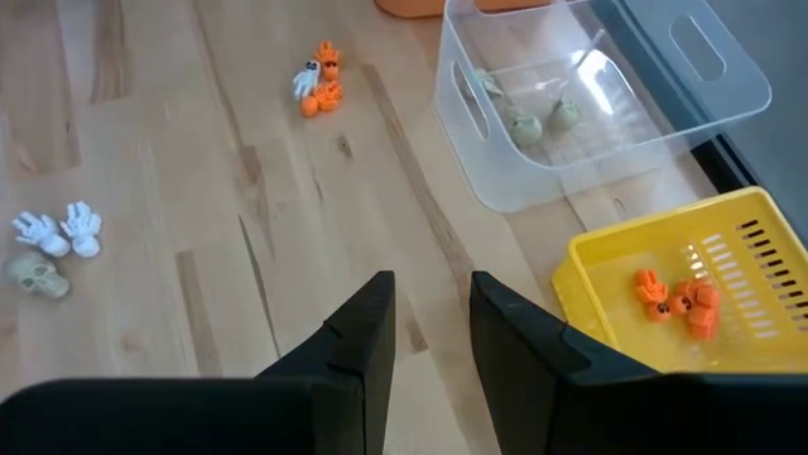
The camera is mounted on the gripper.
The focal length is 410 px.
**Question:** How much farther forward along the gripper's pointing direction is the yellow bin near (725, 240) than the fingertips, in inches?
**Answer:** 6.7 in

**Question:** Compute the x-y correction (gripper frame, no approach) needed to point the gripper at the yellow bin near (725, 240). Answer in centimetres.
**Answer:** right by 22.0 cm and down by 5.6 cm

